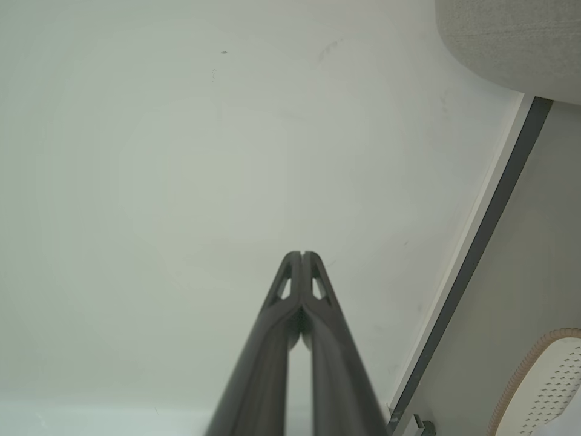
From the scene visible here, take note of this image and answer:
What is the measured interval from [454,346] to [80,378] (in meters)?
1.073

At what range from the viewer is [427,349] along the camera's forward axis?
0.821m

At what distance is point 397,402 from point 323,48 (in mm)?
1054

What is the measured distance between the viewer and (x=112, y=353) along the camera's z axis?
2.633 ft

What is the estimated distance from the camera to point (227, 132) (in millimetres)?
549

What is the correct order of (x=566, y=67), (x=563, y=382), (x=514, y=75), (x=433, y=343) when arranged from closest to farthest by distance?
(x=566, y=67), (x=514, y=75), (x=563, y=382), (x=433, y=343)

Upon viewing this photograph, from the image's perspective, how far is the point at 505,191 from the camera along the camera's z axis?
60.2cm

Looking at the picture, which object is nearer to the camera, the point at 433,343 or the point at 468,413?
the point at 468,413

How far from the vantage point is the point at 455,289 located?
0.722 m

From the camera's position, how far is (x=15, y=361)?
80.6 cm

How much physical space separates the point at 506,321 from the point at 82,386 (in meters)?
1.161

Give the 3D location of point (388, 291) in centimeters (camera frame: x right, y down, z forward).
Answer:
(25.0, 18.6, 72.9)

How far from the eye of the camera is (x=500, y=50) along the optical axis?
26.2 centimetres

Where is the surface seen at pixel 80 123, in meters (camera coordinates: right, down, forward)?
(-0.365, -0.163, 0.536)

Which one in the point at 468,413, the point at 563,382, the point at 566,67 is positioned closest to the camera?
the point at 566,67

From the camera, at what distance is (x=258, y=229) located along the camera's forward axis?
63.8 centimetres

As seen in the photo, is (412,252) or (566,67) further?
(412,252)

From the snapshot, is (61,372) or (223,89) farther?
(61,372)

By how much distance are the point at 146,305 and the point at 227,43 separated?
0.602m

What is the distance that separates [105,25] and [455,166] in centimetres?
65.1

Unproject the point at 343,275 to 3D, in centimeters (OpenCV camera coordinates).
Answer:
(12.7, 13.7, 70.1)

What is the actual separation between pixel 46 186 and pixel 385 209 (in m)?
0.672

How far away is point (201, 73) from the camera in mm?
505
